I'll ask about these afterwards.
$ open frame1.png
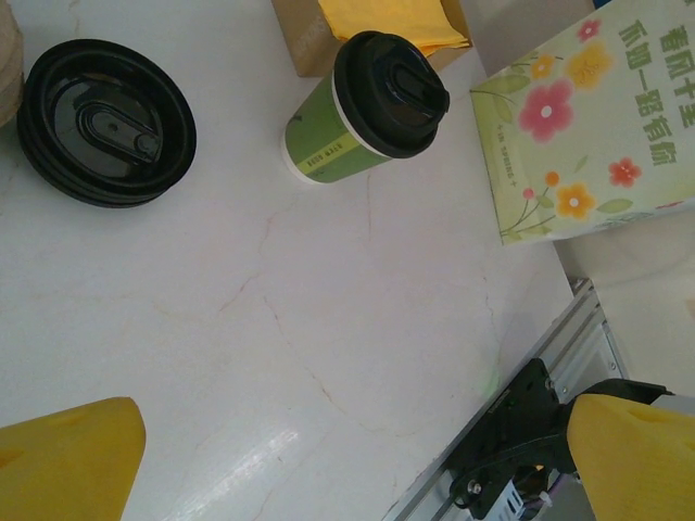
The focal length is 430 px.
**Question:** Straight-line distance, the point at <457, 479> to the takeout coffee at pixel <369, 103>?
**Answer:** 346 millimetres

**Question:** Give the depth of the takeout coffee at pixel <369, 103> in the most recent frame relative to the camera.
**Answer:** 265 millimetres

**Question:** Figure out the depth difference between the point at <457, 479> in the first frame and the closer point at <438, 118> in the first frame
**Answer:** 111 millimetres

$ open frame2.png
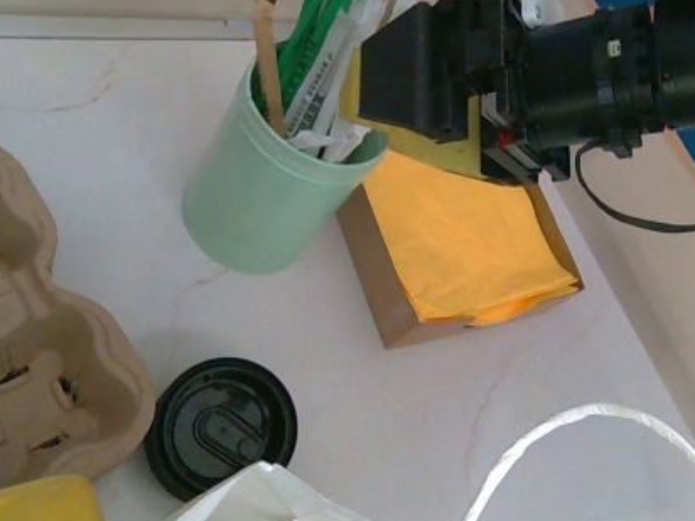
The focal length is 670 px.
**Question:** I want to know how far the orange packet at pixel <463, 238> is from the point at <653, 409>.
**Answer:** 290 millimetres

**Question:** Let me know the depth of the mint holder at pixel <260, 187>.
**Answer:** 444 millimetres

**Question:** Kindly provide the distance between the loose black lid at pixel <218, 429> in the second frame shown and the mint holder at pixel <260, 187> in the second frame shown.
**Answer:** 158 millimetres

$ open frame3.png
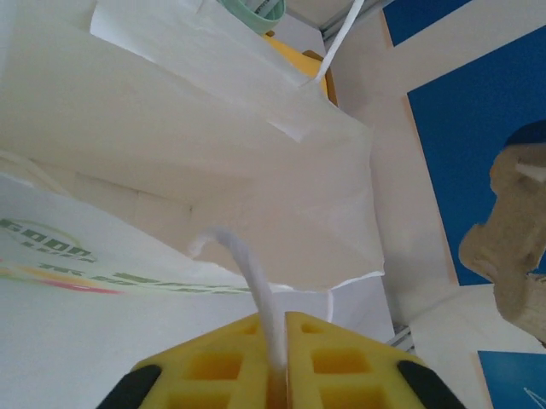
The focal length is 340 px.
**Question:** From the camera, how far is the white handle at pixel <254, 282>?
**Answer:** 73 millimetres

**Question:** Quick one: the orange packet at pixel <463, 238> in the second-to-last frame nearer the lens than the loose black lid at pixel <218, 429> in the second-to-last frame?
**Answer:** no

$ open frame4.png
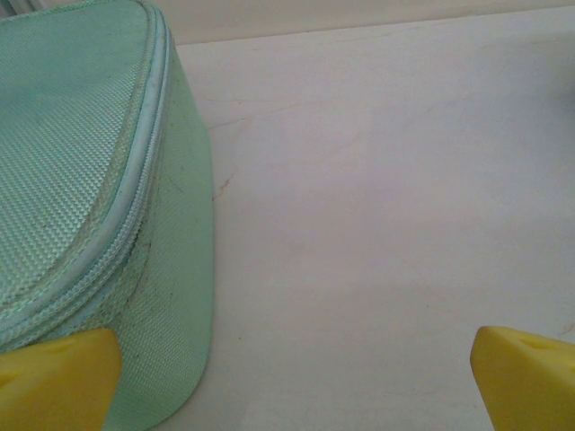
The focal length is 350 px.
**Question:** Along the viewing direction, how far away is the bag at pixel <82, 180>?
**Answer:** 104 millimetres

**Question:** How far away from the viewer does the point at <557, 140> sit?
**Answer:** 225 millimetres

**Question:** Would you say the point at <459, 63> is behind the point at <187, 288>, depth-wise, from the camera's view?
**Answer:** yes

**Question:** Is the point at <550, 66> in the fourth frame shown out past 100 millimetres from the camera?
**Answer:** yes

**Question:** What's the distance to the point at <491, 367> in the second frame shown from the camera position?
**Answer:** 601 millimetres

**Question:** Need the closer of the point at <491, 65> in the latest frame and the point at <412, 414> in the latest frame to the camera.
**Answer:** the point at <412, 414> in the latest frame

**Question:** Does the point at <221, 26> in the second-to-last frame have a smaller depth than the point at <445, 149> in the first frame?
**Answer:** yes

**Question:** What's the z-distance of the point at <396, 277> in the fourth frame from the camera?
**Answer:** 173 millimetres

